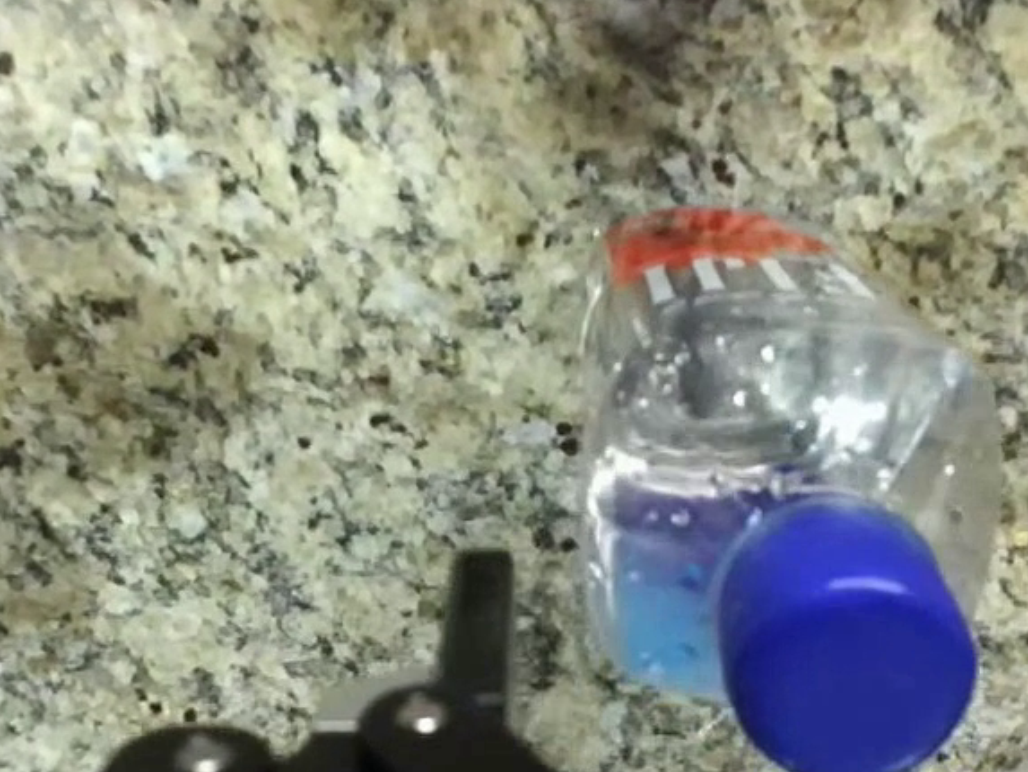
Give your best guess for how wide the blue cap seen at <836, 614> is. Reply in plain English. The blue cap seen at <836, 614>: about 2.8 centimetres.
Where along the depth axis is the blue cap seen at <836, 614>, counting from the camera? Reply in plain English. 14.9 centimetres.
